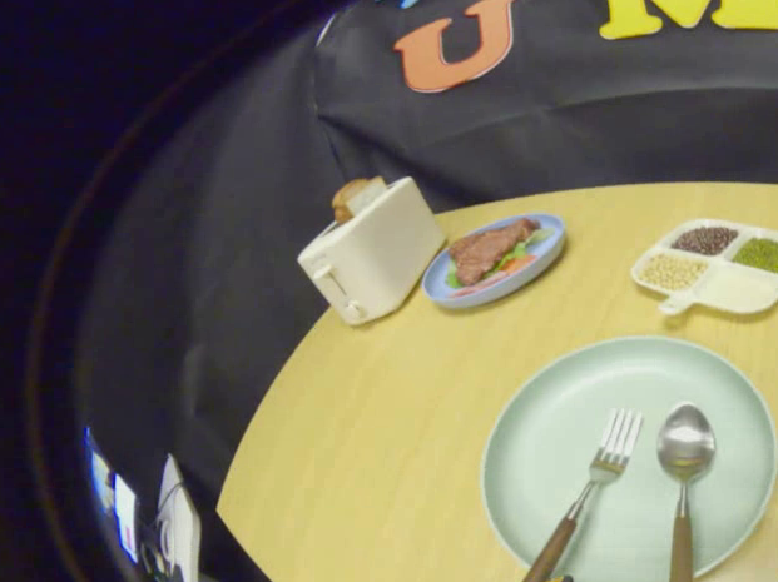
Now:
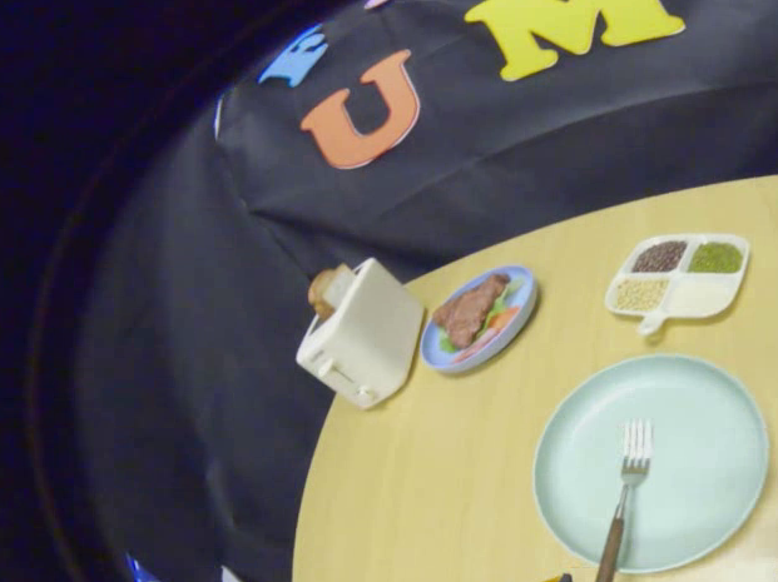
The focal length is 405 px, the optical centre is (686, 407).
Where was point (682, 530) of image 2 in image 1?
[643, 551]
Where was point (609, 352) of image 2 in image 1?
[620, 324]
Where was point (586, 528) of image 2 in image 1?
[529, 515]
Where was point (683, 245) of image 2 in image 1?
[734, 234]
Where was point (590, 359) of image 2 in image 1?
[597, 328]
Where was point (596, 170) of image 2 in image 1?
[668, 144]
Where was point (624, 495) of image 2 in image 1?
[586, 492]
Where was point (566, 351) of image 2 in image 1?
[574, 313]
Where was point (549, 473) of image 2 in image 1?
[508, 445]
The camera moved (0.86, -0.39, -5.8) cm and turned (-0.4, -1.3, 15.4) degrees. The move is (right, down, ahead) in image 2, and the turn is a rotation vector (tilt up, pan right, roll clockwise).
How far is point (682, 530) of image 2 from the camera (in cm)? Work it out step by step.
In image 1: (643, 551)
Lens distortion: too large to triangulate
Depth ≈ 29.4 cm
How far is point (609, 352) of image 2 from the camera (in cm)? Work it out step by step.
In image 1: (620, 324)
Lens distortion: too large to triangulate
Depth ≈ 42.8 cm
